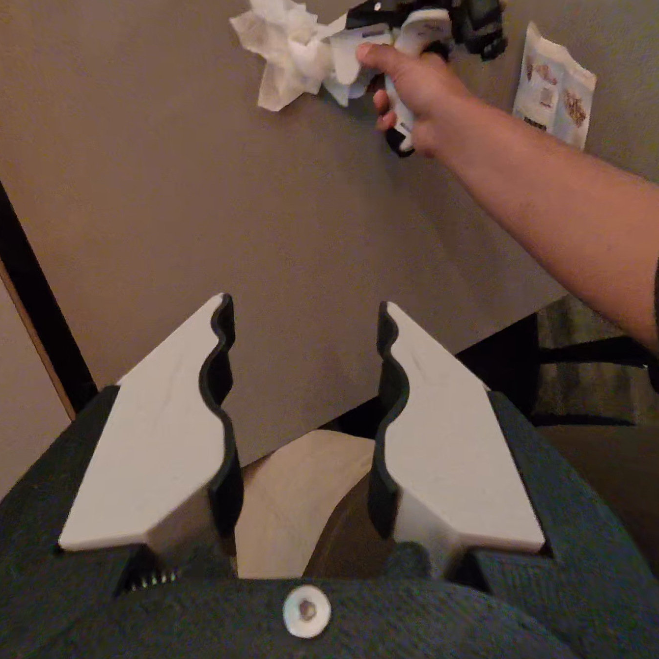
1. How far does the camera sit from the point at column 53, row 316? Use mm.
It's roughly 346 mm from the lens.
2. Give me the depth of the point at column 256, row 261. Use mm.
Estimated at 425 mm.
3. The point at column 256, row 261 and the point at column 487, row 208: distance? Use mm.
Around 234 mm.
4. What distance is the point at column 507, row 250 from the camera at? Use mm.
About 604 mm.
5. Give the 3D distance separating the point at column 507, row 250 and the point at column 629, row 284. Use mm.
My estimate is 299 mm.
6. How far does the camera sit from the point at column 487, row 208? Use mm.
379 mm from the camera.
